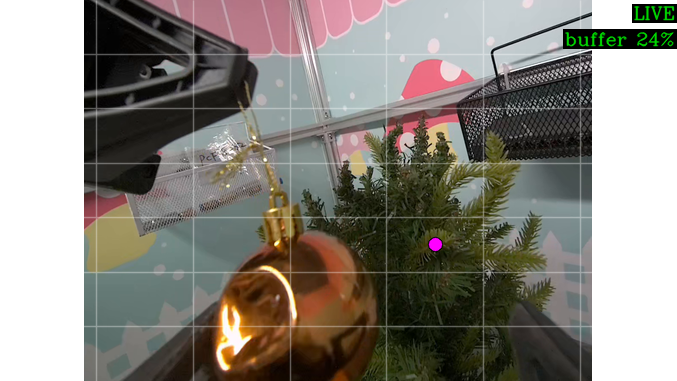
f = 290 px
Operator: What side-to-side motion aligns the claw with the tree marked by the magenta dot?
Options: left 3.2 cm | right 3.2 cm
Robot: right 3.2 cm
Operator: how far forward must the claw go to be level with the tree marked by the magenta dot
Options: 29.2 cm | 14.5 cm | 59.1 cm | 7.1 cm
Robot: 7.1 cm
